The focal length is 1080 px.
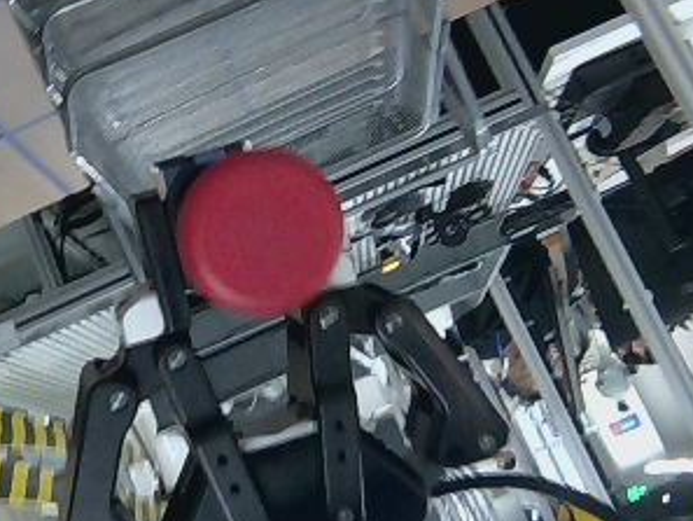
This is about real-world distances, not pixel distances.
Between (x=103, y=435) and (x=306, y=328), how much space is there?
72 mm

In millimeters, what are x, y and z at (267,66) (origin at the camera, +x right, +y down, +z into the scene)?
(-57, -139, 780)

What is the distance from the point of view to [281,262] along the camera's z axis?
1.092 feet

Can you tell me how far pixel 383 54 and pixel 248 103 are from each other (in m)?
0.114

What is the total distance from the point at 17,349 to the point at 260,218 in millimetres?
1691

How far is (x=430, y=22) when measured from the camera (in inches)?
30.25

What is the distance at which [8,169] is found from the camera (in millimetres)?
1121

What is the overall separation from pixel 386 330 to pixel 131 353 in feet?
0.267

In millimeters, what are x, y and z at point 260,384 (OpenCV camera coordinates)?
(-27, 39, 344)

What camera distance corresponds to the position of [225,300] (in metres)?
0.328

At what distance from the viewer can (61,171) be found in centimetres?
119.0

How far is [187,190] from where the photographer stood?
0.332 meters

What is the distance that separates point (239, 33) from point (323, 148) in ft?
0.908

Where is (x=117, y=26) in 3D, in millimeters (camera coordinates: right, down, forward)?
(-153, -157, 715)

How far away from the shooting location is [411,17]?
2.571 feet

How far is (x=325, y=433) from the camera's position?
0.333 meters

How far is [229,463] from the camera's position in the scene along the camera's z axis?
0.328 metres
